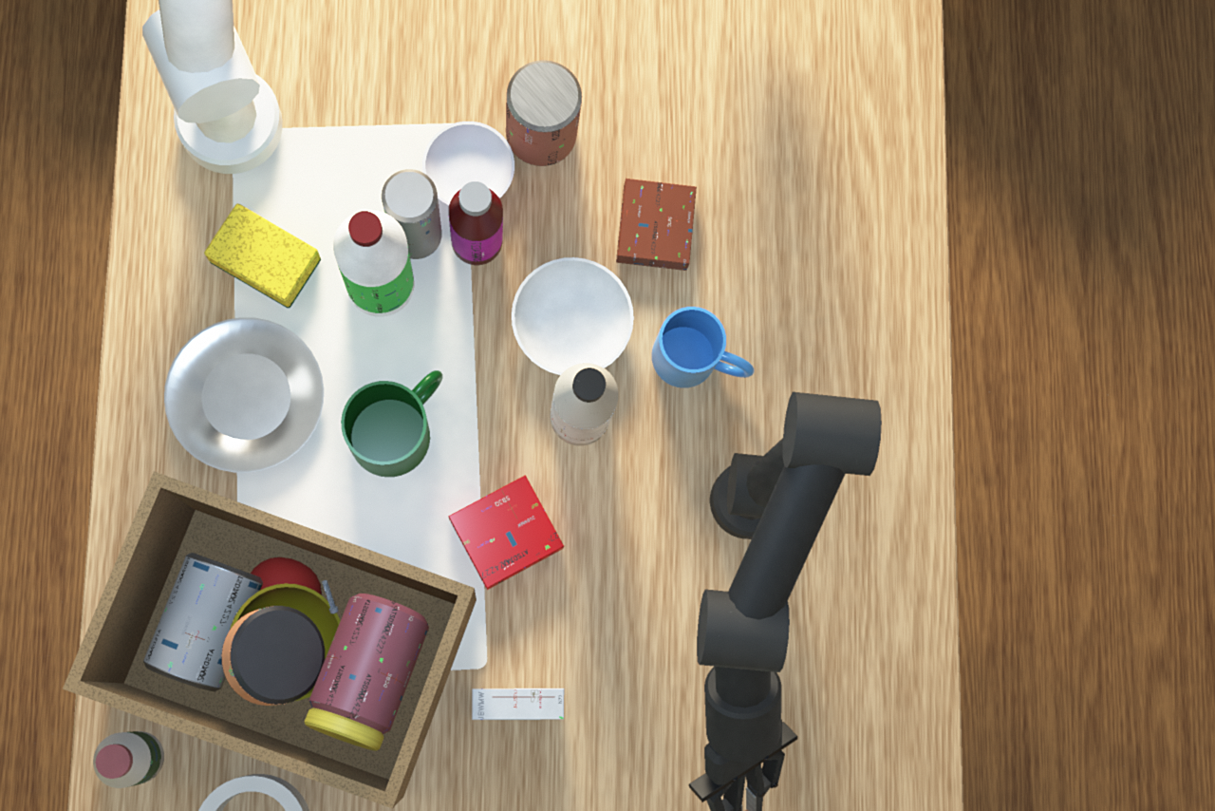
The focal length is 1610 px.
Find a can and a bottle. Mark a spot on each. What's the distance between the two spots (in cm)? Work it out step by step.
Can: at (198, 621), depth ≈ 143.4 cm
Bottle: at (374, 262), depth ≈ 147.2 cm
Difference across the image ≈ 35.7 cm
Depth difference = 147.2 − 143.4 = 3.8 cm
Straight-line distance = √(difference across the image² + depth difference²) = √(35.7² + 3.8²) = 35.9 cm
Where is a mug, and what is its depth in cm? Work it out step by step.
Location: (389, 425)
Opposite edges: (376, 474), (395, 382)
Size in the image = √((395 − 376)² + (474 − 382)²) = 94 px
Actual size ≈ 9.1 cm
Distance from the camera = focal length × actual size ÷ size in the image = 1610 × 9.1 ÷ 94 = 155.9 cm
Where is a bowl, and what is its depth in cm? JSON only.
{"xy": [468, 159], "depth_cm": 165.9}
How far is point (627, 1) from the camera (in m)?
1.710
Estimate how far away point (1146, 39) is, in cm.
242.9
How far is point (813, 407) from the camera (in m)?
1.191
